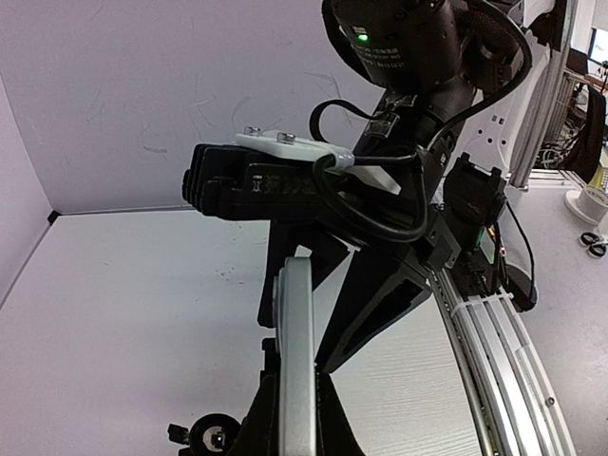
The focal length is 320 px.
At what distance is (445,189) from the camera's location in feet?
1.328

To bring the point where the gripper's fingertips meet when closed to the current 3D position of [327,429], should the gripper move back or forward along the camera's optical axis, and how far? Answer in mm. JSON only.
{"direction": "back", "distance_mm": 30}

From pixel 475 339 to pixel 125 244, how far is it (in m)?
0.555

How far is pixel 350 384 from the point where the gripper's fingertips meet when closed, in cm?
27.5

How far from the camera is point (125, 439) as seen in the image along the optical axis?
0.879 ft

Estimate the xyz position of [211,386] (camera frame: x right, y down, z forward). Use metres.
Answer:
(-0.095, 0.185, 0.327)

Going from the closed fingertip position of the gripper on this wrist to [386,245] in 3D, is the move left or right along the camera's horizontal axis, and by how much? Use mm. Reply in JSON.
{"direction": "right", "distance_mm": 41}

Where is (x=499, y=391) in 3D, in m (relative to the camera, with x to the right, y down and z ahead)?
(0.238, 0.197, 0.290)

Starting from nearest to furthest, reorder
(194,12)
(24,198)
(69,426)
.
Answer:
(69,426) < (194,12) < (24,198)

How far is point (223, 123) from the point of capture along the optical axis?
51.4 centimetres

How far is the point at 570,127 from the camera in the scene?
7.888 feet

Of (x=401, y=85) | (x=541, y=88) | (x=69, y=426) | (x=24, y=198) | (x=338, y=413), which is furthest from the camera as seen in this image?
(x=24, y=198)

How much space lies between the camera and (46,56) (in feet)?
1.291

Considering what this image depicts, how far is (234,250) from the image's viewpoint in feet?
1.624

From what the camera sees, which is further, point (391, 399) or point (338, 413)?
point (391, 399)

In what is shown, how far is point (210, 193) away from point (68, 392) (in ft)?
1.290

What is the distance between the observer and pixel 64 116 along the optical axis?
0.469 meters

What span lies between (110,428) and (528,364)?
506 mm

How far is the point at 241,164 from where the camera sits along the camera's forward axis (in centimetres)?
10.7

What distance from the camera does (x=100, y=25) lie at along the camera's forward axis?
38.3 centimetres

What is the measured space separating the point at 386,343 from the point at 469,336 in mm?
112

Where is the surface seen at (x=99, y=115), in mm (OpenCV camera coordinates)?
(-347, -189, 480)

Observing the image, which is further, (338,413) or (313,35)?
(313,35)

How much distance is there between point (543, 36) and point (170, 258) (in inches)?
23.55

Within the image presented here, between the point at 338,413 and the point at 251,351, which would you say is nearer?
the point at 338,413

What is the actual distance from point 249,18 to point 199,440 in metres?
0.493

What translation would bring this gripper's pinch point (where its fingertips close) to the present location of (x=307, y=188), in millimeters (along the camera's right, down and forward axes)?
(5, -65, 28)
